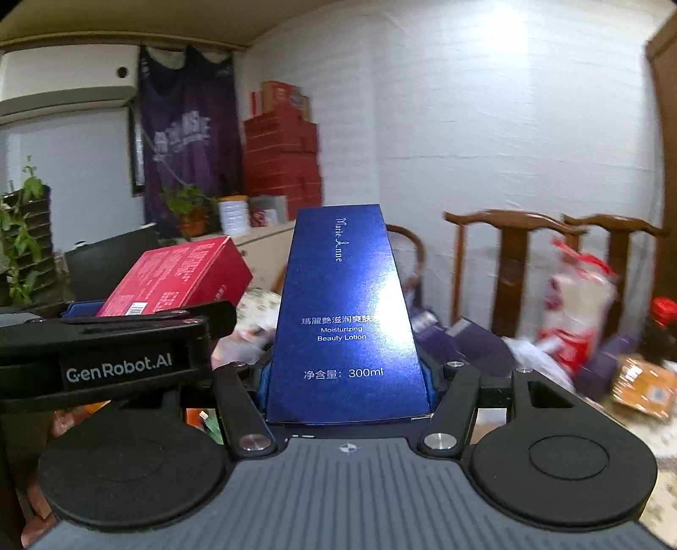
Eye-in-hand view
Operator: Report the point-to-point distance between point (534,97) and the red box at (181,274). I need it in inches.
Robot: 54.9 inches
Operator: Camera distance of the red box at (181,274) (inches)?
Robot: 6.5 inches
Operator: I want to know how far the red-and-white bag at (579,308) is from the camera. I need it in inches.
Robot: 16.0 inches
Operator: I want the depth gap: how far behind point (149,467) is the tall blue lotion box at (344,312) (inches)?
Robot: 3.3 inches
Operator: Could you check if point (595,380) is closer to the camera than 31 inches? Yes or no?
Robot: Yes
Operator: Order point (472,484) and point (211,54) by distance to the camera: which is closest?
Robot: Point (472,484)
